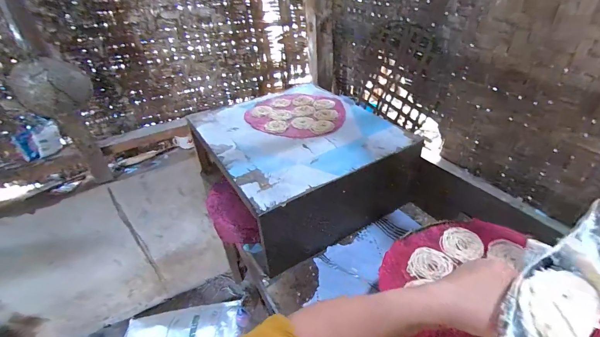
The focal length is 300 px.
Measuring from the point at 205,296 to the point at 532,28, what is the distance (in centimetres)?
169.0

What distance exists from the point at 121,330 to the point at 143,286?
246mm

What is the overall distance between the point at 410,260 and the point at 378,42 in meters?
0.851

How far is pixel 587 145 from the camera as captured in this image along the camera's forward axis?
0.661 meters

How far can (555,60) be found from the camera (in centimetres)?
65.5

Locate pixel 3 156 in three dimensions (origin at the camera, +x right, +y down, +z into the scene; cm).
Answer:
(-100.4, -4.1, 100.9)

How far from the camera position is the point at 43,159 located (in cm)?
106.1

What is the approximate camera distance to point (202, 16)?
3.770ft

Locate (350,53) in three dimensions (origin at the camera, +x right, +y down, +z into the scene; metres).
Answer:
(0.221, -0.505, 1.311)

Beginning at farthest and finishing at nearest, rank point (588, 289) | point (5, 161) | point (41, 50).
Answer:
point (5, 161) > point (41, 50) > point (588, 289)

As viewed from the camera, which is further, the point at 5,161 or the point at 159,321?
the point at 159,321

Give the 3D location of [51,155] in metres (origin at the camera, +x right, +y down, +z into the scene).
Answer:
(-0.897, -0.045, 1.075)

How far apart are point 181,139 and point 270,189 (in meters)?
0.692

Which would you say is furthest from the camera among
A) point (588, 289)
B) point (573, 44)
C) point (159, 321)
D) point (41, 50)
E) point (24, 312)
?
point (159, 321)

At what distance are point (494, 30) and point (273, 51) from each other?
871mm

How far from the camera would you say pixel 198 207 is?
139.3cm

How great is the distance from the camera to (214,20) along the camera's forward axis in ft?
3.868

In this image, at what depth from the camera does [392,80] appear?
1084 millimetres

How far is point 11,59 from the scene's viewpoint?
889mm

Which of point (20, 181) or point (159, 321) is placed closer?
point (20, 181)

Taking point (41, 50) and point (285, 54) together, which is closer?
point (41, 50)

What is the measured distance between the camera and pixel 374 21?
3.610ft

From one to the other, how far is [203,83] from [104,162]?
491 millimetres
